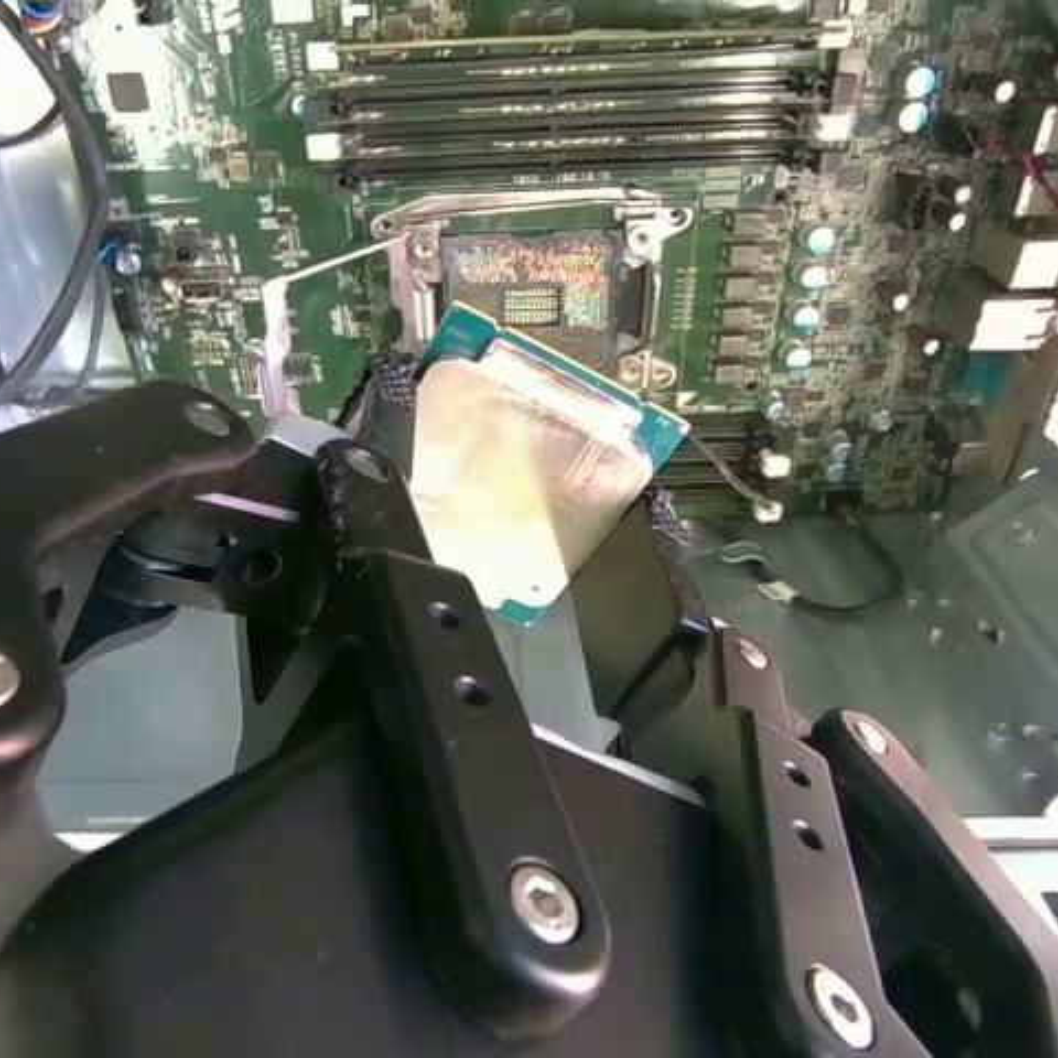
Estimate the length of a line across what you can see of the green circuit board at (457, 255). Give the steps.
Physical span ≈ 27.2 cm
Edges: (142, 255), (966, 255)
Span in the image = 966 − 142 = 824 px
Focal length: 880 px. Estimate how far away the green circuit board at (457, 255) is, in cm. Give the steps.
Depth = focal length × physical span ÷ span in the image = 880 × 27.2 ÷ 824 = 29.0 cm
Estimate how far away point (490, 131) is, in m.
0.264
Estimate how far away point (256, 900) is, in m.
0.060
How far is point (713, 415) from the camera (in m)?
0.319
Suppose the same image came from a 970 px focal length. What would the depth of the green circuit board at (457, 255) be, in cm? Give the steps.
Depth = focal length × physical span ÷ span in the image = 970 × 27.2 ÷ 824 = 32.0 cm
